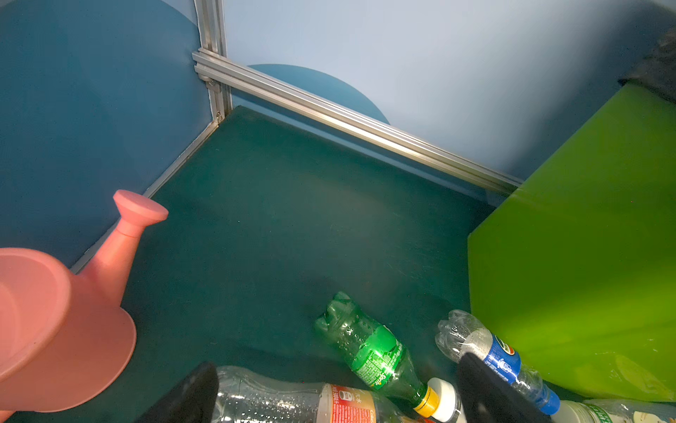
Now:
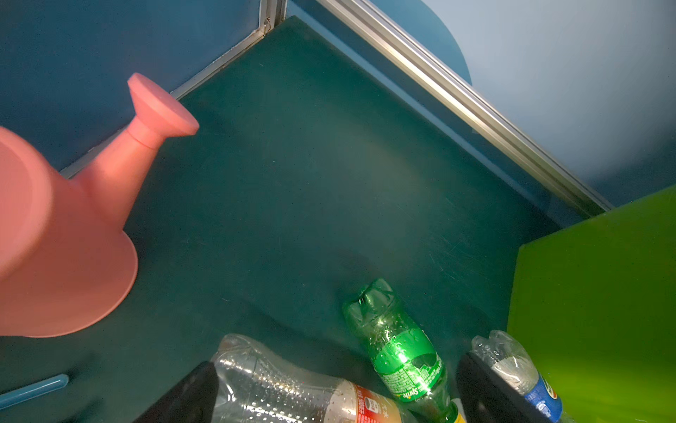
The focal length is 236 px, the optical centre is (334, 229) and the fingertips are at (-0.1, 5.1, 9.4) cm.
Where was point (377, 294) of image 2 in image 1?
[337, 305]
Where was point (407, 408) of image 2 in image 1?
[384, 395]
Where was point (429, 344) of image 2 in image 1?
[389, 334]
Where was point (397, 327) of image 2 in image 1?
[357, 326]
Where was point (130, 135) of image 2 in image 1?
[118, 232]
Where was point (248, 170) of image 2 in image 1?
[217, 234]
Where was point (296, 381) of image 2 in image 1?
[283, 393]
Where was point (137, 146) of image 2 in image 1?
[125, 238]
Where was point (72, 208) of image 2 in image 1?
[82, 295]
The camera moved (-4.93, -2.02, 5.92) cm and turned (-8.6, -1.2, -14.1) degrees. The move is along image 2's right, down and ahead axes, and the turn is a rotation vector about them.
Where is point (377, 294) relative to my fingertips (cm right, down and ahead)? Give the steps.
Match in image 1: (337, 305)
Lens distortion: small
Corrected for the turn = (337, 305) rotated by (8.6, 1.2, 14.1) degrees = (328, 267)
Shift in x = 328 - 377 = -49 px
Pixels from centre = 328 - 334 = -6 px
Depth = (focal length · move right - pixels from centre · move ahead) / shift = (236 · (-4.93) - (-6) · 5.92) / (-49) = (-1163.48 - (-35.52)) / (-49) = -1127.96 / (-49) = 23.0 cm
Right of the camera ≈ 4.2 cm
Down from the camera ≈ 5.9 cm
From the fingertips = (right, down, depth) - fingertips = (4.2, 5.9, 23.0) - (-0.1, 5.1, 9.4) = (4.3, 0.8, 13.6) cm
Would closing now pinch that exact spot? no
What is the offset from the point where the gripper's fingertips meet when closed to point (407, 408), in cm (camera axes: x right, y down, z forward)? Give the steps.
Match in image 1: (384, 395)
Lens distortion: small
Corrected for the turn = (384, 395) rotated by (8.6, 1.2, 14.1) degrees = (350, 354)
Shift in x = 350 - 407 = -57 px
Pixels from centre = 350 - 334 = 16 px
Depth = (focal length · move right - pixels from centre · move ahead) / shift = (236 · (-4.93) - 16 · 5.92) / (-57) = (-1163.48 - 94.72) / (-57) = -1258.2 / (-57) = 22.1 cm
Right of the camera ≈ 6.9 cm
Down from the camera ≈ 15.6 cm
From the fingertips = (right, down, depth) - fingertips = (6.9, 15.6, 22.1) - (-0.1, 5.1, 9.4) = (7.0, 10.5, 12.7) cm
Would closing now pinch that exact spot? no
